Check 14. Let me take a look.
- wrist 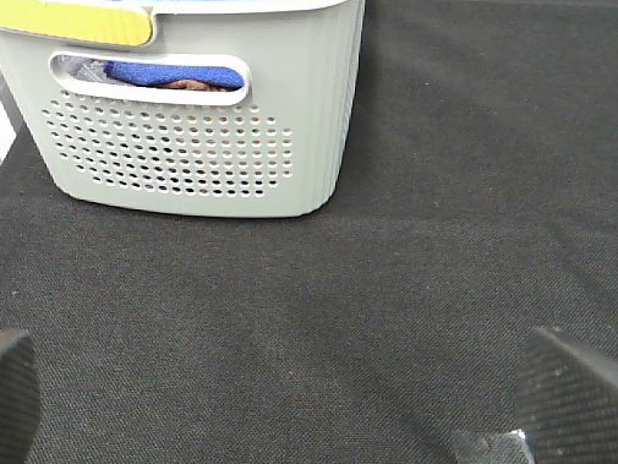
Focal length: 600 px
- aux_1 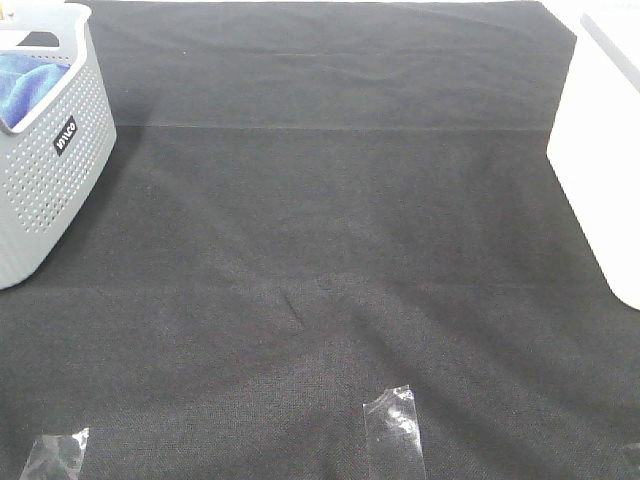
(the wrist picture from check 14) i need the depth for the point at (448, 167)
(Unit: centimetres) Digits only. 50.5
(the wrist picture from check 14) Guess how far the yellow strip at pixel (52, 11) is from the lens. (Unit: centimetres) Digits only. 31.7
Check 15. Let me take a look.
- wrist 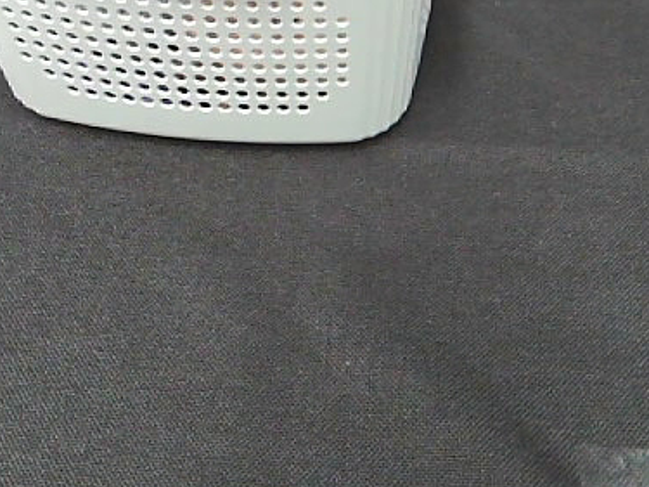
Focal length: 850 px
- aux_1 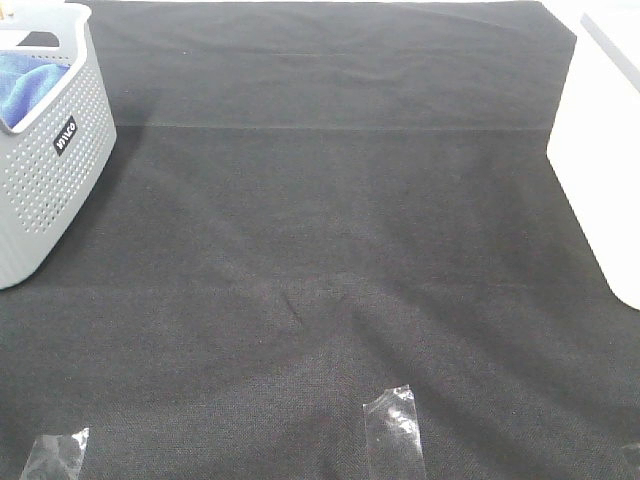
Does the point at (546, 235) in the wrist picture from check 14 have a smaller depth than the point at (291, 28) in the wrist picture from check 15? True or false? false
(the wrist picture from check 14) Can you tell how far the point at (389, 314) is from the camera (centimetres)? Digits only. 41.6
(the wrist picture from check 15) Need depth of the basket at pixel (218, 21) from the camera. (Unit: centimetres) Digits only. 38.3
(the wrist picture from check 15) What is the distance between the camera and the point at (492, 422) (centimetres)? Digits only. 37.6
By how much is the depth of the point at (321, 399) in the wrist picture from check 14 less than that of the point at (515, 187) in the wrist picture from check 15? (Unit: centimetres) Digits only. 6.9
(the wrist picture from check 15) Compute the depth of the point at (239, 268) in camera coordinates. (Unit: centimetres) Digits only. 42.2
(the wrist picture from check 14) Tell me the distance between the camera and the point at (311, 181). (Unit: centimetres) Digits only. 43.7
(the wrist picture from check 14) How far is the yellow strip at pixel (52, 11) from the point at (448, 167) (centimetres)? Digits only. 32.2
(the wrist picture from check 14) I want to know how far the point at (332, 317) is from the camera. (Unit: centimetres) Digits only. 41.2
